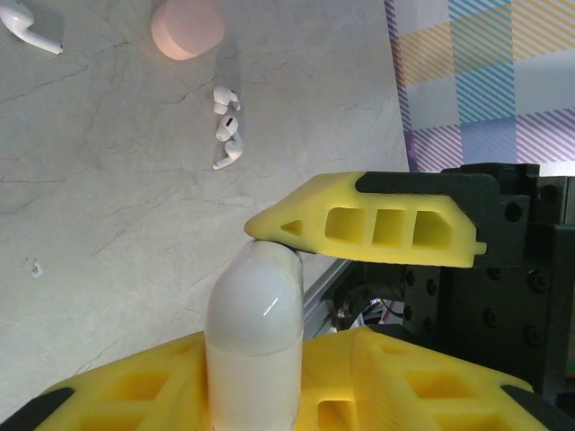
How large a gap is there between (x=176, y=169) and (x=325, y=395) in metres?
0.217

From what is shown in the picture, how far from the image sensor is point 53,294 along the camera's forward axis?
0.691ft

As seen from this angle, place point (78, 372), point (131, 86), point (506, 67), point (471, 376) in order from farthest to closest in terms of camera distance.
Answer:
1. point (506, 67)
2. point (131, 86)
3. point (78, 372)
4. point (471, 376)

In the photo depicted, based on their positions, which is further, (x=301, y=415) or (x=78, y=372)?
(x=78, y=372)

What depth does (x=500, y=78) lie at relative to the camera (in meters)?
0.585

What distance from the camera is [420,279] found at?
14.9cm

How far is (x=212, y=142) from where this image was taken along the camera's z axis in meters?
0.302

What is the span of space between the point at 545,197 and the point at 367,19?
1.655 feet

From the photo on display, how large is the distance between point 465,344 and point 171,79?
0.258m

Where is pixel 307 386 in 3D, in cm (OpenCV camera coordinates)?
(0.7, 5.0, 10.2)

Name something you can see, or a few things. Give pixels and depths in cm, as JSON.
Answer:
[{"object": "single earbud", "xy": [24, 30], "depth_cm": 19.2}, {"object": "white charging case", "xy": [253, 314], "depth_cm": 7.1}, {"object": "marble table", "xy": [108, 180], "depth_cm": 23.5}, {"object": "pink case", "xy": [187, 26], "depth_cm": 25.1}]

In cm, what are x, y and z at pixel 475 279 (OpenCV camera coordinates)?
(6.8, 2.2, 12.3)

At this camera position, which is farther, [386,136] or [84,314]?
[386,136]

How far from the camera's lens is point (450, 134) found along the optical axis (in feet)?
2.186

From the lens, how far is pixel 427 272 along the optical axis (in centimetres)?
14.4

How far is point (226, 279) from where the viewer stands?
0.077 meters

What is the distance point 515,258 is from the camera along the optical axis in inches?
3.88

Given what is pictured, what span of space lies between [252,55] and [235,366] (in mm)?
324
